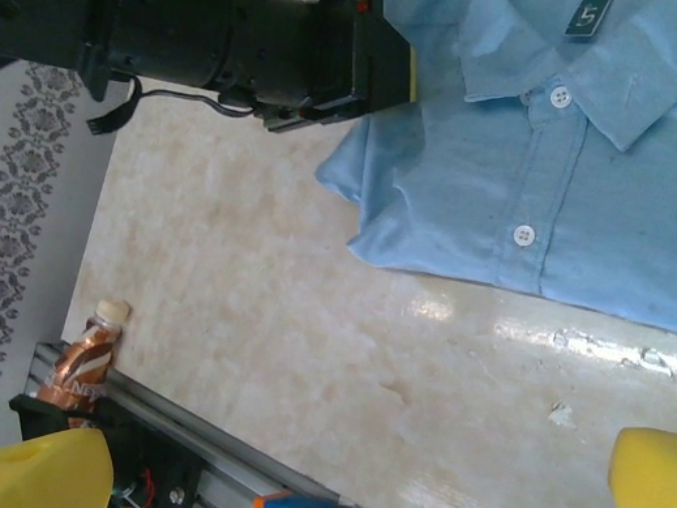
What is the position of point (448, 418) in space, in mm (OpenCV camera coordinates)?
(70, 105, 323)

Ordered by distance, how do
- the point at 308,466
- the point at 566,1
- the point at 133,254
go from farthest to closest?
the point at 133,254 > the point at 308,466 > the point at 566,1

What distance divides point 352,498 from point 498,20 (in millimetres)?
326

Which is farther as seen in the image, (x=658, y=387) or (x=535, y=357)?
(x=535, y=357)

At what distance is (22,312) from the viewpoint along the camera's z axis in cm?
72.0

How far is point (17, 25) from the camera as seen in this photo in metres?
0.186

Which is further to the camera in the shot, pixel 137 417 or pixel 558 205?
pixel 137 417

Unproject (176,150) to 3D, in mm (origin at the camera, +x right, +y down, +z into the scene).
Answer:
(-188, -120, 606)

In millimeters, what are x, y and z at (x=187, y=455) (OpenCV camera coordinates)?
(-138, 183, 469)

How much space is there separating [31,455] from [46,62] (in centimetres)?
17.0

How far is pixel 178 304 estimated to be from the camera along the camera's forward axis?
53.9 cm

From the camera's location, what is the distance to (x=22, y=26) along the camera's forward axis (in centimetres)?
18.7

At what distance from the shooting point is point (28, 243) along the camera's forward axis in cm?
71.7

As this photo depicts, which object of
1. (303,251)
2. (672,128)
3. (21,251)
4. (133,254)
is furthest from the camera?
(21,251)

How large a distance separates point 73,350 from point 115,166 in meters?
0.258

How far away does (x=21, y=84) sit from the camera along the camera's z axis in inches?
27.20

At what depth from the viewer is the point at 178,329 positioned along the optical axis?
0.529 metres

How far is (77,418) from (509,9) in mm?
494

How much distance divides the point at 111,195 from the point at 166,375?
28.8 centimetres

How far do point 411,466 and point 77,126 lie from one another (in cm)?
67.5

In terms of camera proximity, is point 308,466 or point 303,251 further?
point 303,251

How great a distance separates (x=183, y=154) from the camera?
596mm

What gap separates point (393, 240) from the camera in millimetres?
335
